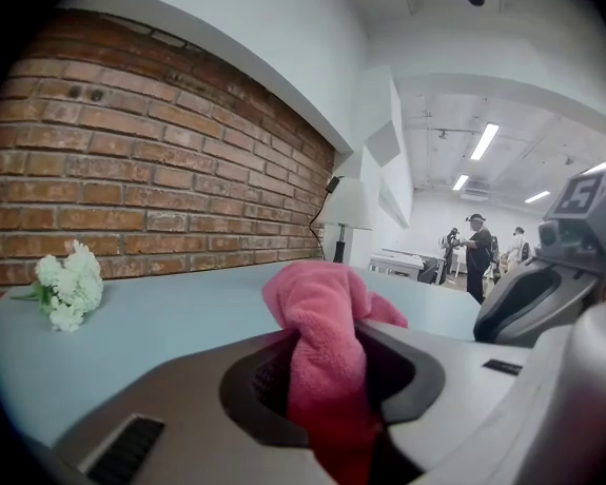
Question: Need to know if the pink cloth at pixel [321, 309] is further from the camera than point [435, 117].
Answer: Nope.

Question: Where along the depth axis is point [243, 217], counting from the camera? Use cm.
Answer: That's 55.1 centimetres.

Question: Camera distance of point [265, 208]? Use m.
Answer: 0.613 metres, roughly.

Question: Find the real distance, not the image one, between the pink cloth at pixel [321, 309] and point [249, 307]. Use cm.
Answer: Straight line: 27.3 centimetres.

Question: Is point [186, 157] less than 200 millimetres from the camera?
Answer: Nope.

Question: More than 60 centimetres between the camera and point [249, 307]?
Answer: Nope.

